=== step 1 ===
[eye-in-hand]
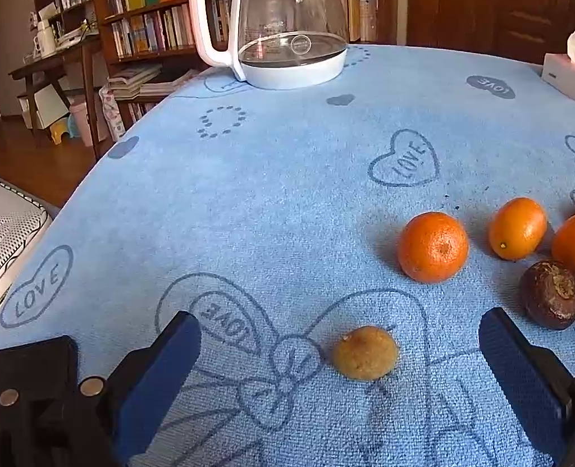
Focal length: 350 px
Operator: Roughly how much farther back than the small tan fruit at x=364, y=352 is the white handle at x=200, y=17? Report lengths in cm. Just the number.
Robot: 21.2
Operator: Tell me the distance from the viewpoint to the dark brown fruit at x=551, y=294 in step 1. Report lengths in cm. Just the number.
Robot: 13.8
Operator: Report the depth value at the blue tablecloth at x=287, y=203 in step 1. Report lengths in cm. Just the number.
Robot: 24.4
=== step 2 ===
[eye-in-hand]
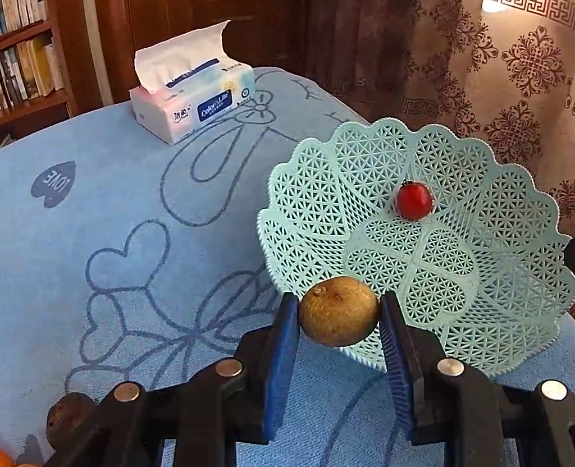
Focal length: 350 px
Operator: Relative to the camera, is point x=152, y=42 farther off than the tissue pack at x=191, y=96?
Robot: yep
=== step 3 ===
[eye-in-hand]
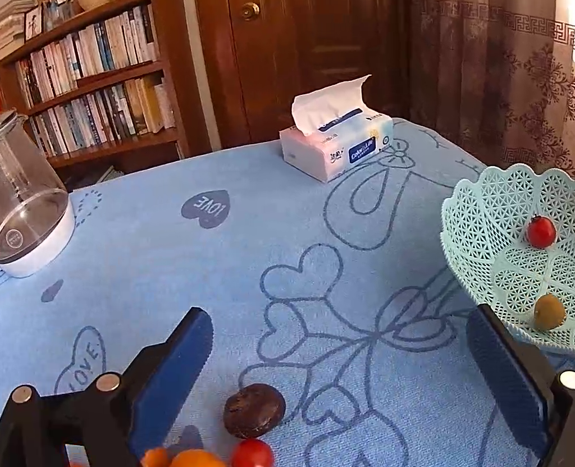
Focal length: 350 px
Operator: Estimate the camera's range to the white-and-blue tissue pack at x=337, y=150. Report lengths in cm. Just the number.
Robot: 39.7
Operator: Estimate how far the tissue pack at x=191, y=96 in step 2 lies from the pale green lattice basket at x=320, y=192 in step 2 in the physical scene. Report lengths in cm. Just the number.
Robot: 18.7
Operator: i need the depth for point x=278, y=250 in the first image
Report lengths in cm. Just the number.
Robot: 21.5
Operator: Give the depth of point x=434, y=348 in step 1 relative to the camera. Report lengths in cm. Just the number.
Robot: 15.5
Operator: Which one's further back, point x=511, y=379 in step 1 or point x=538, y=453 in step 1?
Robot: point x=538, y=453 in step 1
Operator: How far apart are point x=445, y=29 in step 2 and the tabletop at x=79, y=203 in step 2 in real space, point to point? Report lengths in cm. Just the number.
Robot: 86.7
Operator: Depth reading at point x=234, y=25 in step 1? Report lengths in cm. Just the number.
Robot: 37.3
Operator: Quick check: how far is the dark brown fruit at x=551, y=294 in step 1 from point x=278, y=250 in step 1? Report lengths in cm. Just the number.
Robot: 16.1
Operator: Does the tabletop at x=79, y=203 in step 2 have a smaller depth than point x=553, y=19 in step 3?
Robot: yep
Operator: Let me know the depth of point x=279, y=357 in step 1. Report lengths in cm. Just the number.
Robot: 16.3
